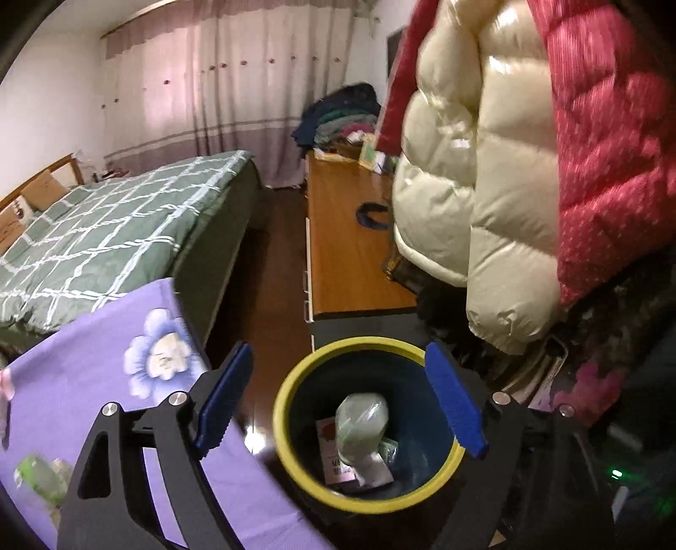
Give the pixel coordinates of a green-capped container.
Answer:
(38, 474)

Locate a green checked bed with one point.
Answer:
(106, 220)

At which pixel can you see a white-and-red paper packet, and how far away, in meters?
(334, 457), 0.337 meters

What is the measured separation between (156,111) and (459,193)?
3.19 m

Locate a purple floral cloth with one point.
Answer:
(85, 381)

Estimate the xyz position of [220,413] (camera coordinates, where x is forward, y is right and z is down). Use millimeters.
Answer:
(75, -40, 47)

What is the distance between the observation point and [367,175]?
131.4 centimetres

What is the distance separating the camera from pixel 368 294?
611mm

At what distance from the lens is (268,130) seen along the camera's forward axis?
7.463ft

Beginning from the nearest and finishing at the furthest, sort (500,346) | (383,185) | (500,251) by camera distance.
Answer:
(500,251)
(500,346)
(383,185)

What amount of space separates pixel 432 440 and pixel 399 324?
0.29 metres

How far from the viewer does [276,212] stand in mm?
2305

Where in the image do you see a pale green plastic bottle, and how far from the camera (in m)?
(361,423), 0.315 m

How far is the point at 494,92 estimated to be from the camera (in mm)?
157

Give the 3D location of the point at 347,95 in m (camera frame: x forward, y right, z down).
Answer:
(2.004, 0.113, -1.725)

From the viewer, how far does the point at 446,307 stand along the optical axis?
36.8 centimetres

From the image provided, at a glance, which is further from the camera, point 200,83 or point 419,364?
point 200,83

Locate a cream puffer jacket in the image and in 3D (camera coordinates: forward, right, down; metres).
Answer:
(486, 169), at (0.195, 0.139, -0.100)

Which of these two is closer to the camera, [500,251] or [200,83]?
[500,251]

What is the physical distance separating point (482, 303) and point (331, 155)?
1.64m

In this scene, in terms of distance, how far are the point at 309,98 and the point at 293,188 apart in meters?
1.03

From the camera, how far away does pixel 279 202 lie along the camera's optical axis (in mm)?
2477

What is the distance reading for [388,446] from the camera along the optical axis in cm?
39.8
